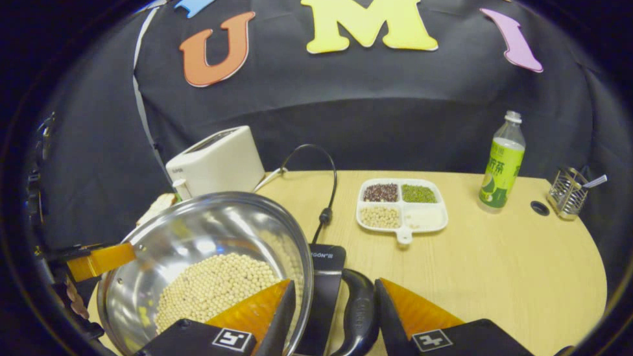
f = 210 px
### What depth does the camera see the green bottle near (502, 163) at? [m]
0.239 m

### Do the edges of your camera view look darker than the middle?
Yes, the corners are black.

### Depth to the point at (366, 134), please. [m]
0.557 m

### The point at (382, 323) is how far from the camera? [m]
0.086 m

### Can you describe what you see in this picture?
A light wooden table holds a large metal bowl of pale round beans or beads, a white divided dish of grains, a green-labelled bottle, a white appliance and a metal utensil holder, with colourful letters on a black cloth behind.

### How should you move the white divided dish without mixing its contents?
Keep it level and move slowly.

### The point at (493, 296) — depth? [m]
0.146 m

